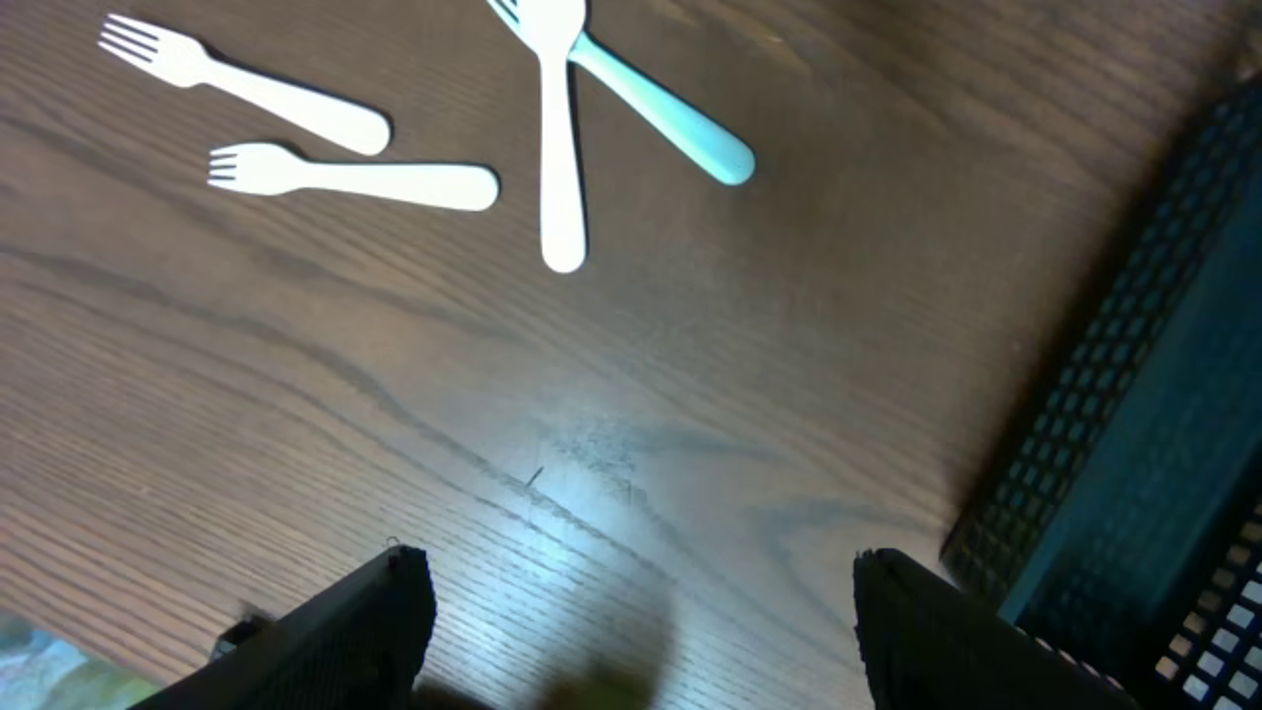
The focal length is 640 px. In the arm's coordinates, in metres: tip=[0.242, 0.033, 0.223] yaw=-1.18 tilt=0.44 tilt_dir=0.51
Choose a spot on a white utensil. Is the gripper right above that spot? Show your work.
White utensil: pixel (164, 52)
Spot straight below the gripper: (659, 412)
Error right in the picture ≈ -0.268 m
Error up in the picture ≈ 0.190 m
Picture right, in the arm's axes = (cos(yaw), sin(yaw)) = (cos(-1.18), sin(-1.18)) = (0.381, -0.925)
Picture up, in the arm's axes = (-sin(yaw), cos(yaw)) = (0.925, 0.381)
Move = error right · picture right + error up · picture up = -0.268 · (0.381, -0.925) + 0.190 · (0.925, 0.381) = (0.074, 0.320) m
Goal = tip + move = (0.242, 0.033) + (0.074, 0.320) = (0.316, 0.353) m
Distance to move = √(0.074² + 0.320²) = 0.328 m
Lined up (within 0.02 m)? 0.328 ≥ 0.02, so no
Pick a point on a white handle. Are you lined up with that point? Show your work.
White handle: pixel (348, 125)
Spot straight below the gripper: (659, 412)
Error right in the picture ≈ -0.165 m
Error up in the picture ≈ 0.149 m
Picture right, in the arm's axes = (cos(yaw), sin(yaw)) = (cos(-1.18), sin(-1.18)) = (0.381, -0.925)
Picture up, in the arm's axes = (-sin(yaw), cos(yaw)) = (0.925, 0.381)
Move = error right · picture right + error up · picture up = -0.165 · (0.381, -0.925) + 0.149 · (0.925, 0.381) = (0.075, 0.209) m
Goal = tip + move = (0.242, 0.033) + (0.075, 0.209) = (0.317, 0.242) m
Distance to move = √(0.075² + 0.209²) = 0.222 m
Lined up (within 0.02 m)? 0.222 ≥ 0.02, so no
